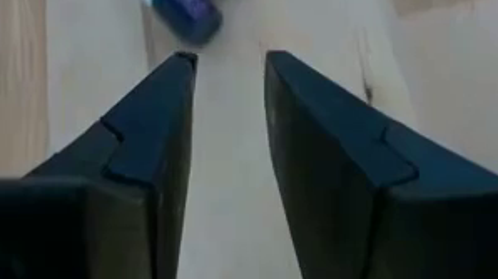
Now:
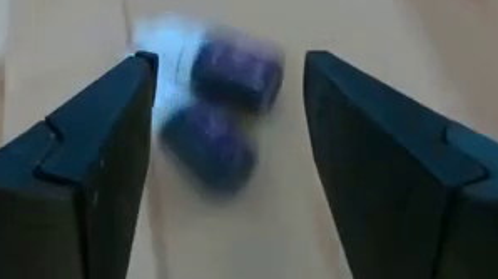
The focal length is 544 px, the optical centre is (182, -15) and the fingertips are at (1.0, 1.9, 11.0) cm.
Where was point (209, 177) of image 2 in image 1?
[184, 34]
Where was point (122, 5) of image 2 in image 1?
out of view
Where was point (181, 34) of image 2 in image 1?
out of view
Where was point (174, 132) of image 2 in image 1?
[160, 0]
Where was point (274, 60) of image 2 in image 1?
out of view
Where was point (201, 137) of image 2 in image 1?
[178, 7]
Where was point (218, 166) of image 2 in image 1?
[189, 26]
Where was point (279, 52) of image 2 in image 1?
out of view
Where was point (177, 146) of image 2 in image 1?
[162, 9]
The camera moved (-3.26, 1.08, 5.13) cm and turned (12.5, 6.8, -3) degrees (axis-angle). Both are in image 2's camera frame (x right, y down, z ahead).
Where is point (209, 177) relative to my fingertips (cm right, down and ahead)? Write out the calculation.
Match in image 1: (184, 34)
Lens distortion: small
Without the rotation = (184, 34) rotated by (-12.5, -6.8, 3) degrees = (112, 157)
Parallax in x = 112 − 209 = -97 px
Pixels from centre = 112 − 182 = -70 px
Depth = (focal length × move right − pixels from centre × move ahead) / parallax = (544 × (-3.26) − (-70) × 5.13) / (-97) = (-1773.44 − (-359.1)) / (-97) = -1414.34 / (-97) = 14.6 cm
Right of the camera = (x − centre x) × depth / focal length = (209 − 182) × 14.6 / 544 = 0.7 cm
Down from the camera = (y − centre y) × depth / focal length = (177 − (-15)) × 14.6 / 544 = 5.2 cm
Offset = (right, down, depth) − fingertips = (0.7, 5.2, 14.6) − (1.0, 1.9, 11.0) = (-0.3, 3.3, 3.6) cm
Between the fingers? no
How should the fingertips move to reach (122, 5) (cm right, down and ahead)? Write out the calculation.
Match in image 1: out of view, so can't triangulate
Depth ≈ 20.0 cm
Right of the camera = (x − centre x) × depth / focal length = (122 − 182) × 20.0 / 544 = -2.2 cm
Down from the camera = (y − centre y) × depth / focal length = (5 − (-15)) × 20.0 / 544 = 0.7 cm
Offset = (right, down, depth) − fingertips = (-2.2, 0.7, 20.0) − (1.0, 1.9, 11.0) = (-3.2, -1.2, 9.0) cm
Between the fingers? no
